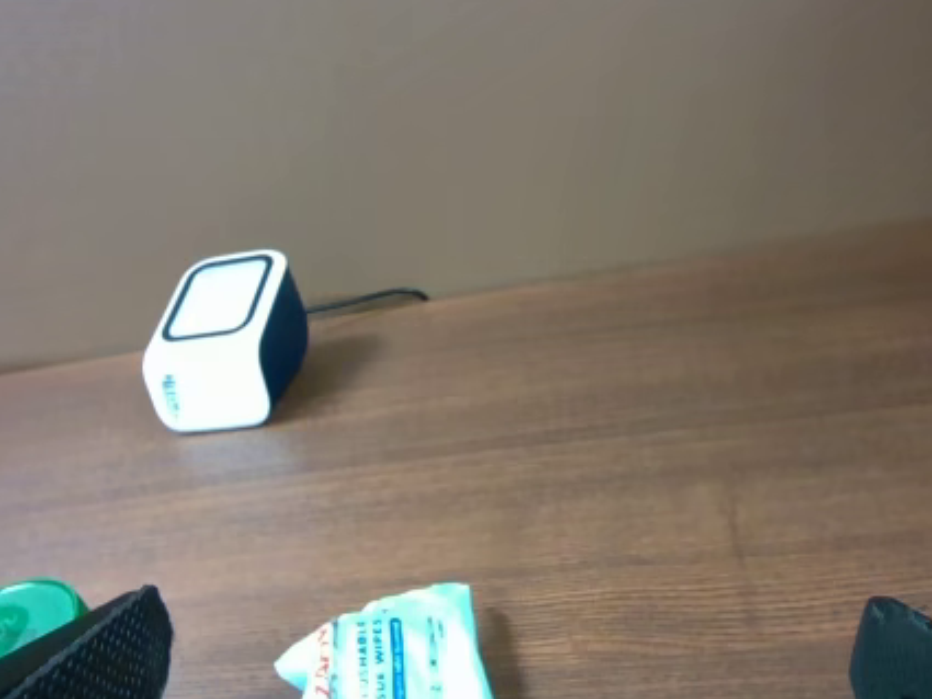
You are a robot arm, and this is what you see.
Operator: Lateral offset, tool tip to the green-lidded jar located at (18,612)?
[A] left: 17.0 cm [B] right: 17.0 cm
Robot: [A]
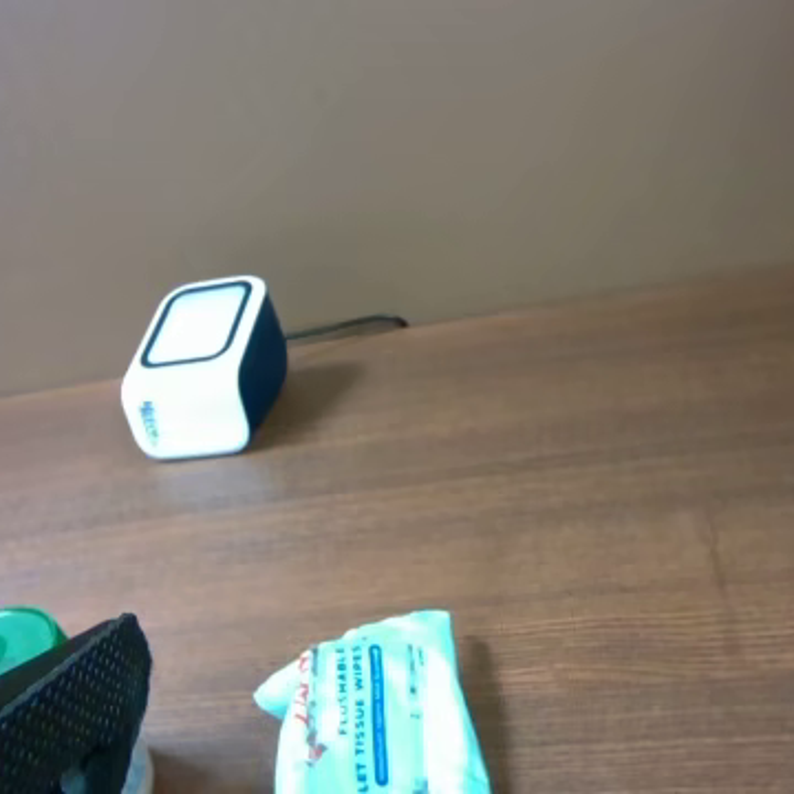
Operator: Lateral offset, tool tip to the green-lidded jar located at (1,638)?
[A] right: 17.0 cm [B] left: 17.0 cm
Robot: [B]
